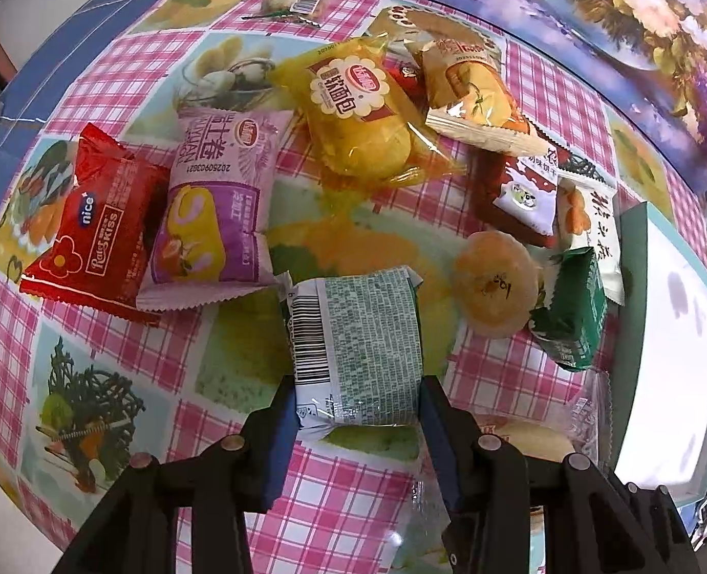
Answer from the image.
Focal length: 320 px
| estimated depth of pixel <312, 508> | 0.124m. |
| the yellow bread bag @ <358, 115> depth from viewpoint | 0.122m. |
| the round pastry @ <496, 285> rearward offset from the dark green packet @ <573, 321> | 0.027m. |
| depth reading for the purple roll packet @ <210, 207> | 0.112m. |
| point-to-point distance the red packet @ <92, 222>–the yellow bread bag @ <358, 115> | 0.120m. |
